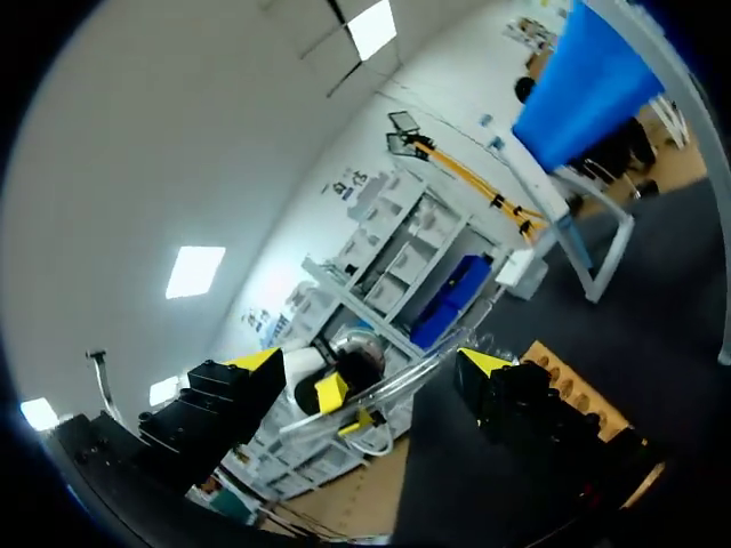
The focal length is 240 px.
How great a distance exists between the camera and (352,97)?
219.0 cm

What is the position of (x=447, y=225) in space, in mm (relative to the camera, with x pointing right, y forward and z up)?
(597, 1796, 324)

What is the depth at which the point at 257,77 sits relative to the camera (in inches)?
46.86

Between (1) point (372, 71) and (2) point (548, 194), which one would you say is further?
(1) point (372, 71)

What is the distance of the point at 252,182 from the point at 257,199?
0.246 m

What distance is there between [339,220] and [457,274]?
1.320m

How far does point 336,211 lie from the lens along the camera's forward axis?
8.303 feet

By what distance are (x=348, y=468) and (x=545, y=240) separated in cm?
296.1

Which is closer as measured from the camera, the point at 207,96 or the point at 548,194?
the point at 548,194

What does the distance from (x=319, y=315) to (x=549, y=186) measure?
2092 millimetres

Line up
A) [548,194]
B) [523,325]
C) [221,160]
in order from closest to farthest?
[548,194]
[523,325]
[221,160]

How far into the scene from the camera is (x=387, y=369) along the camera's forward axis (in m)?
1.969

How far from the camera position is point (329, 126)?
90.22 inches

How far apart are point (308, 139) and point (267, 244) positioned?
1324mm

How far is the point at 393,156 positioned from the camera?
1.870 meters

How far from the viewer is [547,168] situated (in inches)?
8.02

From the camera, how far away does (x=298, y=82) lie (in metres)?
1.527

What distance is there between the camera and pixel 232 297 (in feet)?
9.372

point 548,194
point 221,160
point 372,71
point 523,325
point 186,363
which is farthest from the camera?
point 186,363

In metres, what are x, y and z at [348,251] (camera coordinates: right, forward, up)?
(-0.184, 2.050, 0.131)

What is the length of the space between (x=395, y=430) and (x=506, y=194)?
2.580 meters

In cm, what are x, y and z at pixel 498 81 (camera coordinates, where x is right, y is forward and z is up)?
(162.9, 205.3, 235.9)
